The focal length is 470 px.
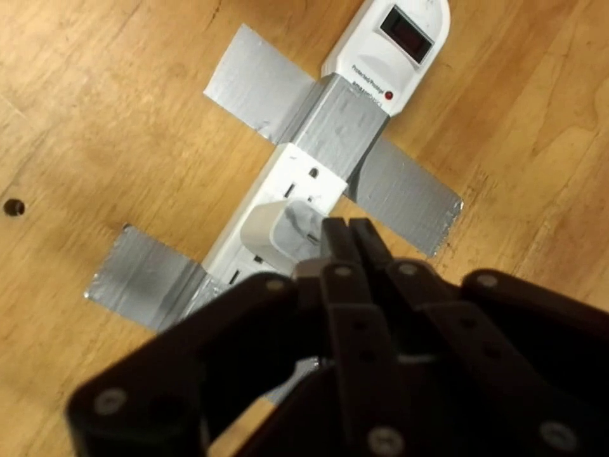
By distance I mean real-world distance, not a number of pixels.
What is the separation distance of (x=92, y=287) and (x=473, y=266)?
0.834ft

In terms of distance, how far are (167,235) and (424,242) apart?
0.564ft

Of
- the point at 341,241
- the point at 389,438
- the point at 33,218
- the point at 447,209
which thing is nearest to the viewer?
the point at 389,438

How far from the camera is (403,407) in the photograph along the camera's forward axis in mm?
73

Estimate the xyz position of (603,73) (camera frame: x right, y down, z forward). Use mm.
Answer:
(224, -117, 363)

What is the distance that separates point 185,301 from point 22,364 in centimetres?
9.3

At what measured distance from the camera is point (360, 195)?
303mm

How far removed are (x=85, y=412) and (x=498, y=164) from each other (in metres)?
0.324

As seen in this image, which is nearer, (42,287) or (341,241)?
(341,241)

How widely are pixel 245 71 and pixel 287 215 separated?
0.357 ft

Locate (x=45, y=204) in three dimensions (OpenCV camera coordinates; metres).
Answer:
(-0.138, -0.013, 0.241)

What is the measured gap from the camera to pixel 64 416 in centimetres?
7.4

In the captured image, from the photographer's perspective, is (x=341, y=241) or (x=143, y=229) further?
(x=143, y=229)

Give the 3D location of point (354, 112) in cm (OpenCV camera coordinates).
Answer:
(2.8, -6.6, 26.6)

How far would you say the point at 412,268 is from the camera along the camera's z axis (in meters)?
0.132

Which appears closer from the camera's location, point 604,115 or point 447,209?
point 447,209

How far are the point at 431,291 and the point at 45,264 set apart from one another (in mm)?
212

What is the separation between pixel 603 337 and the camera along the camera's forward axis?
103 millimetres

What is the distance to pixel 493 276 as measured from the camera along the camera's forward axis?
12.7cm

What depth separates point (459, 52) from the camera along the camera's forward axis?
319 millimetres

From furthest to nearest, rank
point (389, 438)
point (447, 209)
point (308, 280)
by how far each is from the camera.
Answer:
1. point (447, 209)
2. point (308, 280)
3. point (389, 438)

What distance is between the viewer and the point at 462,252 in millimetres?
337

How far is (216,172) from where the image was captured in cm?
27.0
